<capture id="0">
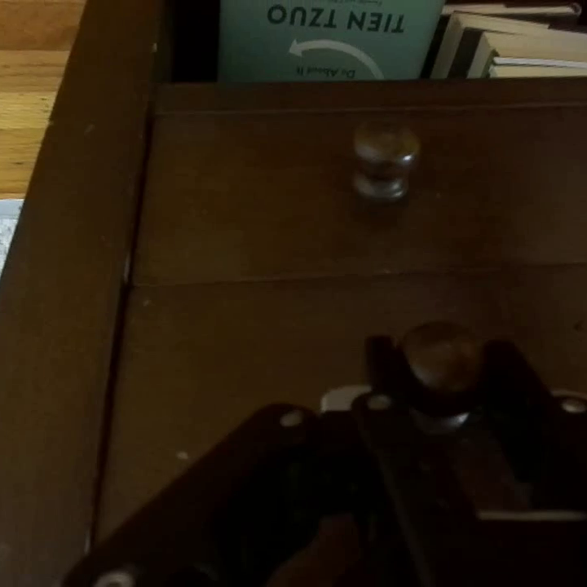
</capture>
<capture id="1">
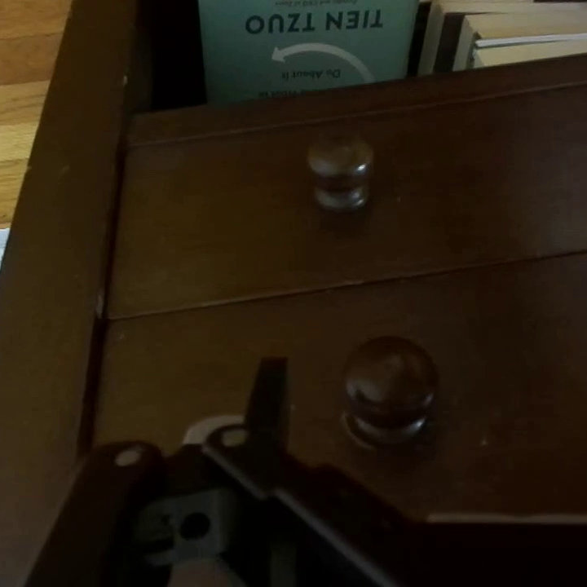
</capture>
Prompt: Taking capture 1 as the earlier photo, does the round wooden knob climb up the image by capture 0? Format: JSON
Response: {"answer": "yes"}

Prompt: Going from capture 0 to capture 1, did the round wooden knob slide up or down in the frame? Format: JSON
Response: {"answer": "down"}

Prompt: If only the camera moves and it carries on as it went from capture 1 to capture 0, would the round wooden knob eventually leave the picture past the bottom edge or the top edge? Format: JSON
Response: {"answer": "the top edge"}

